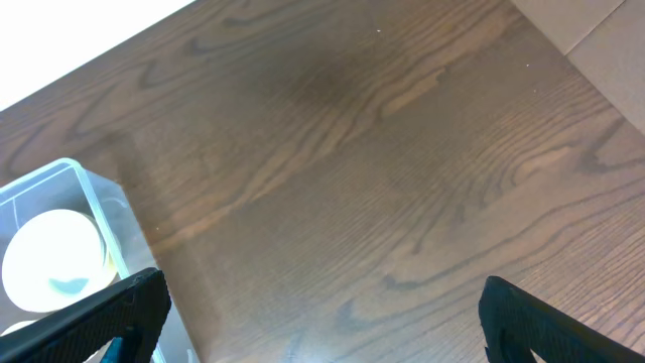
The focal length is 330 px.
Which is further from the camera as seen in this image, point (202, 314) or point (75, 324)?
point (202, 314)

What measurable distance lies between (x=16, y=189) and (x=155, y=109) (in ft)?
0.653

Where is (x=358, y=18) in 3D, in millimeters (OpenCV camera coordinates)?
(61, -255, 514)

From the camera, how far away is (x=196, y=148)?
18.91 inches

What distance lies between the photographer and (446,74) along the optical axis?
48.2 cm

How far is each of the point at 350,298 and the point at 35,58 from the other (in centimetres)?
57.3

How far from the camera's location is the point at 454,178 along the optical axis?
1.461 ft

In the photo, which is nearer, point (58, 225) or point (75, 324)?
point (75, 324)

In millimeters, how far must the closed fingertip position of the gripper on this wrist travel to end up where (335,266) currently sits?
344

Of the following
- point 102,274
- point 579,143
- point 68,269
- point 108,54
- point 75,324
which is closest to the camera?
point 75,324

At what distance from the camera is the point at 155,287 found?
0.093 m

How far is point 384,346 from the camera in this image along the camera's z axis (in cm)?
40.3

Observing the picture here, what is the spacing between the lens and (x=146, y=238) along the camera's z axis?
1.491ft

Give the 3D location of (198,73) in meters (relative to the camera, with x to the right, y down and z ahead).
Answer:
(-0.190, -0.168, 0.510)

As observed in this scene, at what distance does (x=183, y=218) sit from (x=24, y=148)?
0.286 meters

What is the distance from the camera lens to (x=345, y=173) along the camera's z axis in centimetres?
45.7

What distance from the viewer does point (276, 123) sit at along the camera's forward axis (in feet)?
1.580

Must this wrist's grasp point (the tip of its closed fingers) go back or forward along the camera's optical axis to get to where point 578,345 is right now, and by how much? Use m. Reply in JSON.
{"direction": "back", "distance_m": 0.035}

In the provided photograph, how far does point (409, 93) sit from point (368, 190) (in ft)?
0.518

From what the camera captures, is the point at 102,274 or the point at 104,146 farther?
the point at 104,146

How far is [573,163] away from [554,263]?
139 millimetres

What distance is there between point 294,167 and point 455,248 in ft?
0.787

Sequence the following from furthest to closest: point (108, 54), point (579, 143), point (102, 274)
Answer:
point (108, 54), point (579, 143), point (102, 274)

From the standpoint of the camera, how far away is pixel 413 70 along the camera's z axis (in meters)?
0.487

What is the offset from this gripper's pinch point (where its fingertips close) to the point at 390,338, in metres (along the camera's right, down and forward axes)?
(0.089, 0.162, 0.310)

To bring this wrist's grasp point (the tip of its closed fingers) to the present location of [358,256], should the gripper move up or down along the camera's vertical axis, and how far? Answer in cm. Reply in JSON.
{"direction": "down", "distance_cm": 6.5}

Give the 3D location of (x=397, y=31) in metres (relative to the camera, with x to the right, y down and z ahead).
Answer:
(0.121, -0.230, 0.504)
